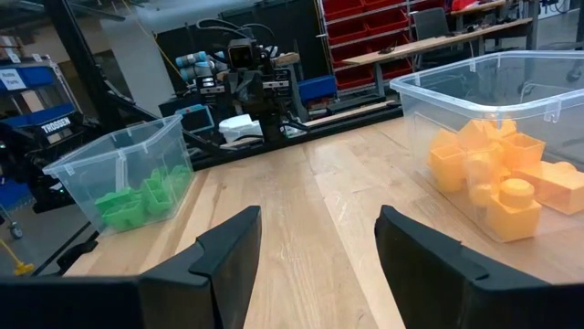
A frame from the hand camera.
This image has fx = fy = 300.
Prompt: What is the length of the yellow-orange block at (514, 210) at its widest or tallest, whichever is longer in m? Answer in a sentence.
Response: It measures roughly 0.065 meters.

